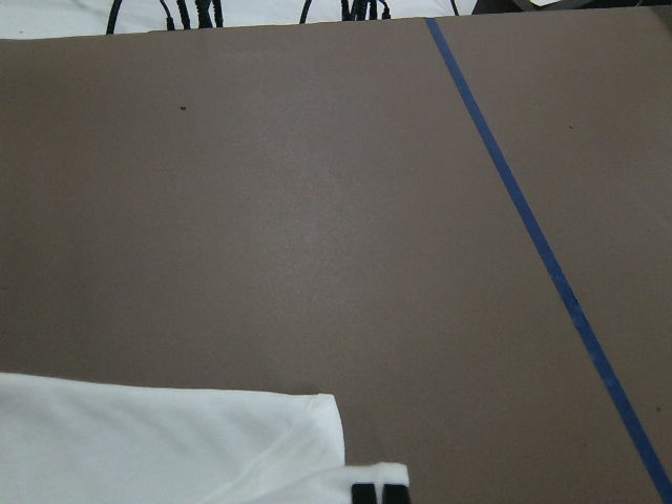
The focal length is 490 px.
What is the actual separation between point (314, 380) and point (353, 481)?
2.45 inches

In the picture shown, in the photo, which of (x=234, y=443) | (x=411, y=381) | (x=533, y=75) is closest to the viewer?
(x=234, y=443)

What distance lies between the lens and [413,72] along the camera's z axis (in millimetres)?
388

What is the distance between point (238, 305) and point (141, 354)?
5.6 cm

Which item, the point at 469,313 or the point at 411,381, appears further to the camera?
the point at 469,313

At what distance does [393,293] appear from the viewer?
0.29 m

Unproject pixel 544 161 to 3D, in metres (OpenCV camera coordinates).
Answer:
(0.155, -0.067, 0.363)

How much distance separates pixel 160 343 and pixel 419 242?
16.6 cm

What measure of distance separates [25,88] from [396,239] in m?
0.27

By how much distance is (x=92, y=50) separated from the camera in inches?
13.68

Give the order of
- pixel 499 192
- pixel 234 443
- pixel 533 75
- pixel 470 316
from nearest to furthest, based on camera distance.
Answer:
1. pixel 234 443
2. pixel 470 316
3. pixel 499 192
4. pixel 533 75

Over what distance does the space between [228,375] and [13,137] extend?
206 mm

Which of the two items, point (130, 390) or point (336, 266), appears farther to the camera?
point (336, 266)

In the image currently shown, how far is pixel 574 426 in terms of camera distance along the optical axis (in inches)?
10.61

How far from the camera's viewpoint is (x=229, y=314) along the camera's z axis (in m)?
0.27

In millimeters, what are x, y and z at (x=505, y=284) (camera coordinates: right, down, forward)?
(106, 21, 307)

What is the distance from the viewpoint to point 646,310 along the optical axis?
314 millimetres

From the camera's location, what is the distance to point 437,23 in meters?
0.42

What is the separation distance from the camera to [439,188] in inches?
13.23

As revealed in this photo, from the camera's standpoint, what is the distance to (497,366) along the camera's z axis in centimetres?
28.0

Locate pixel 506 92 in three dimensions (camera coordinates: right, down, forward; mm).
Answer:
(137, -128, 393)

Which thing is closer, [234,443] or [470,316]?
[234,443]

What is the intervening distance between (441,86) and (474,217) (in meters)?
0.12
